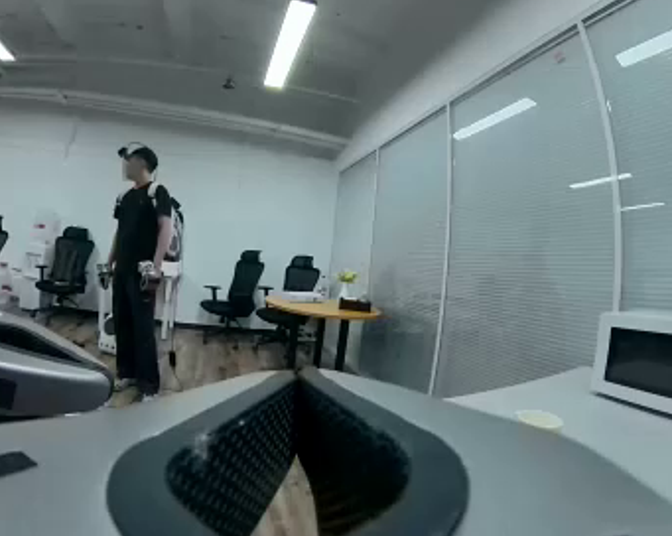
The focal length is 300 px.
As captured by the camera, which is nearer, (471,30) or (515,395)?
(515,395)

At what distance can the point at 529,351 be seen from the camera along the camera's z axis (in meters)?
1.348

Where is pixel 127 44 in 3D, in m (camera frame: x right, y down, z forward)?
(-2.553, -2.722, 2.510)

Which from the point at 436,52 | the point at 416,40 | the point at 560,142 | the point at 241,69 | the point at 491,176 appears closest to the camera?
the point at 560,142

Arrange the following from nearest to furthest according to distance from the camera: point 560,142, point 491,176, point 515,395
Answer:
point 515,395 → point 560,142 → point 491,176

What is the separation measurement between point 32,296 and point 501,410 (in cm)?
425.4

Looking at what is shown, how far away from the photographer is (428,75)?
6.887ft

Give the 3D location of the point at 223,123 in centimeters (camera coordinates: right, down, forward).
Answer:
(-128.3, -165.9, 301.4)

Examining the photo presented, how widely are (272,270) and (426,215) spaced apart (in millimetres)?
2113

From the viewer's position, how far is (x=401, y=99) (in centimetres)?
247.5

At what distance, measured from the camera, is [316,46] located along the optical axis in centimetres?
274.9

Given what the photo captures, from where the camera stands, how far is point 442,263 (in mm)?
1980

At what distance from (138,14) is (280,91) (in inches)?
78.22

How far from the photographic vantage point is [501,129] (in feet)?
5.005

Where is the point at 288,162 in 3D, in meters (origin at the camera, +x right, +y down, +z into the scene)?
(-0.597, -1.353, 3.633)

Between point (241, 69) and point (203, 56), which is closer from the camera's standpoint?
point (203, 56)

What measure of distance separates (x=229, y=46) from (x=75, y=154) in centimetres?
233.3

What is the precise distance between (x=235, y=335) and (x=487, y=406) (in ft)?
10.487

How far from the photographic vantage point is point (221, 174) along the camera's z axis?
3.358m

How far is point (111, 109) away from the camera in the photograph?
255.2cm

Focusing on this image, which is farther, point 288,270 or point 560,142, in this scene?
point 288,270

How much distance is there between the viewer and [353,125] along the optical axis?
338.0cm

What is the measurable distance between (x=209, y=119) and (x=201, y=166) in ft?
1.998
